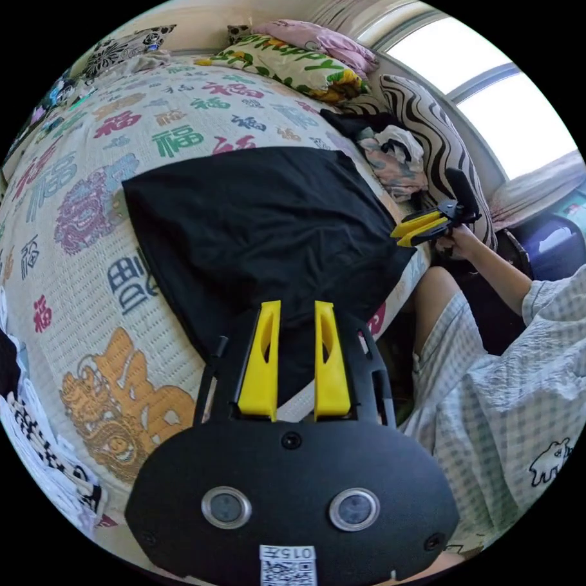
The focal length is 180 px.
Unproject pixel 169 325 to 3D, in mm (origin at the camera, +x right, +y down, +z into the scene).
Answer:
(-134, 35, 169)

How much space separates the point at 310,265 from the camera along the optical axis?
0.882 ft

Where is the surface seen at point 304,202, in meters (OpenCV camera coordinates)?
(0.019, -0.153, 0.285)

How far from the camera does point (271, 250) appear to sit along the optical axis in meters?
0.242

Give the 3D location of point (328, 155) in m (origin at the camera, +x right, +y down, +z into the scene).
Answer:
(0.087, -0.341, 0.370)

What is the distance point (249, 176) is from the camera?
0.248 metres

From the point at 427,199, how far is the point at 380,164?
220 millimetres

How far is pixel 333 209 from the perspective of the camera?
314 mm

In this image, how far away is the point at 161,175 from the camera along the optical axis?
0.614 ft

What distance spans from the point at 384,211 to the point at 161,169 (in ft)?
1.609

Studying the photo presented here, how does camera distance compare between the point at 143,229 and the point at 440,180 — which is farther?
the point at 440,180

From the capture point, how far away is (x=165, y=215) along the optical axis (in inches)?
7.04

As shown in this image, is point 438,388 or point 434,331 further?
point 434,331

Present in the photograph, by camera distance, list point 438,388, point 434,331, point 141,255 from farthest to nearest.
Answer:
point 434,331 → point 438,388 → point 141,255

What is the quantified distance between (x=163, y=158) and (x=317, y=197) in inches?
11.09

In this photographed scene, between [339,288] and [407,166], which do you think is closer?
[339,288]

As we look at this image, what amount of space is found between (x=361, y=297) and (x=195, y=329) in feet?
0.858

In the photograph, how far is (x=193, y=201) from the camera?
20.4 cm

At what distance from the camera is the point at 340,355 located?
8.0 centimetres

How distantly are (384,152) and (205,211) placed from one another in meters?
0.628

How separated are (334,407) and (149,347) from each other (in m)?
0.196

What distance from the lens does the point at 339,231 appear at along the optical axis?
0.314 metres

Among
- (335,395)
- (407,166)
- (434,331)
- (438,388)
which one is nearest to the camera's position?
(335,395)
